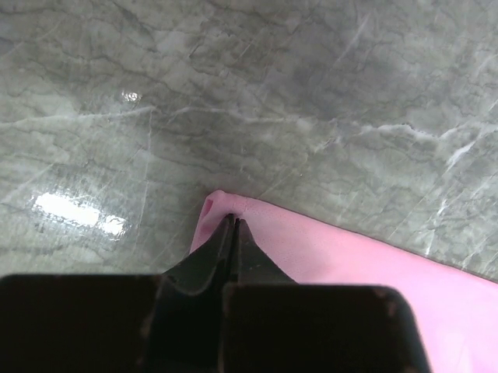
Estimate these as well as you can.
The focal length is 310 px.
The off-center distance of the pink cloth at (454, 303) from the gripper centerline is 5.7 inches to the right.
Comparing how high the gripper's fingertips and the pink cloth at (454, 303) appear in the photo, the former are higher.
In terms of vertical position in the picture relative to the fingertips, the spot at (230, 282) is further down.
